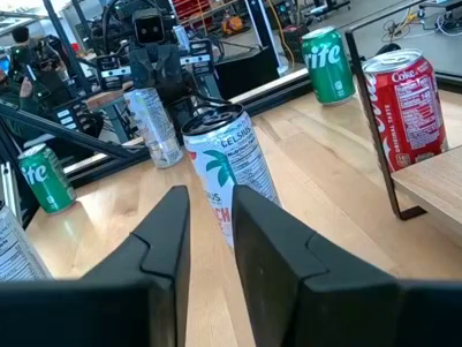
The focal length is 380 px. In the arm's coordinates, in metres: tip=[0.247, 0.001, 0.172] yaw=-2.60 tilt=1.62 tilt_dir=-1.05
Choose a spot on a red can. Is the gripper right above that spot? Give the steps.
Red can: pixel (399, 70)
Going straight down, the gripper lands: below the picture
Gap right in the picture ~ 0.181 m
Gap up in the picture ~ 0.243 m
Picture right, in the arm's axes = (cos(yaw), sin(yaw)) = (cos(-2.60), sin(-2.60)) = (-0.857, -0.516)
Picture up, in the arm's axes = (-sin(yaw), cos(yaw)) = (0.516, -0.857)
Move = gap right * picture right + gap up * picture up = 0.181 * (-0.857, -0.516) + 0.243 * (0.516, -0.857) = (-0.030, -0.302) m
Target = tip + move = (0.247, 0.001) + (-0.030, -0.302) = (0.217, -0.301) m
Length of the move = sqrt((-0.030)**2 + (-0.302)**2) = 0.303 m
Lined up (within 0.02 m)? 0.303 >= 0.02, so no
